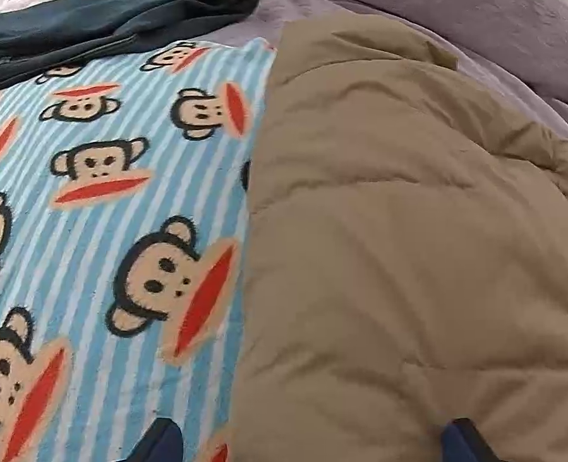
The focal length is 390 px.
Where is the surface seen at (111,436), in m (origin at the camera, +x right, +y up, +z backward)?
(-0.092, -0.100, -0.167)

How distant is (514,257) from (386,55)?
0.132 meters

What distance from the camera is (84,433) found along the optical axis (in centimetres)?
16.5

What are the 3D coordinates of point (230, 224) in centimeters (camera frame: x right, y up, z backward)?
(-3.6, 0.5, -26.2)

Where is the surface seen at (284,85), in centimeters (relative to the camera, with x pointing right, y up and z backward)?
(-0.1, 7.9, -20.0)

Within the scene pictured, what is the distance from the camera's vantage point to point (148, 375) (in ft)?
0.627

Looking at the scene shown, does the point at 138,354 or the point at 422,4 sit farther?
the point at 422,4

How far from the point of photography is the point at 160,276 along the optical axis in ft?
0.753

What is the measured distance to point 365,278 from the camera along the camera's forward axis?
12.0 cm

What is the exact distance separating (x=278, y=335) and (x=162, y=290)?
0.422 ft

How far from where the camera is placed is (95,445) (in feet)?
0.532

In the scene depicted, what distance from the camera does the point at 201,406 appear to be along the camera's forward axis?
185mm

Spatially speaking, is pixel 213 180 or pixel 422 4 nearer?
pixel 213 180

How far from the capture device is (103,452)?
0.161 meters

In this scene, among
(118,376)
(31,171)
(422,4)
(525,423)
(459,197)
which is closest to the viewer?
(525,423)

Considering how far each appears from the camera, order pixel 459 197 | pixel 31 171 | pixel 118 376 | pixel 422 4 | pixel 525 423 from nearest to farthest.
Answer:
1. pixel 525 423
2. pixel 459 197
3. pixel 118 376
4. pixel 31 171
5. pixel 422 4

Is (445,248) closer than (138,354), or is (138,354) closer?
(445,248)

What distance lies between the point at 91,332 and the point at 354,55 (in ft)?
0.698

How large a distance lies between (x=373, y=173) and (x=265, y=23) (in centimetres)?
48.7

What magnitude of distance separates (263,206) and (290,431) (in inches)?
3.49

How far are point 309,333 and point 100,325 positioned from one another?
14.8 centimetres

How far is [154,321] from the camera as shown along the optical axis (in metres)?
0.211

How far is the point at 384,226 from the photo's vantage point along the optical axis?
13.1cm
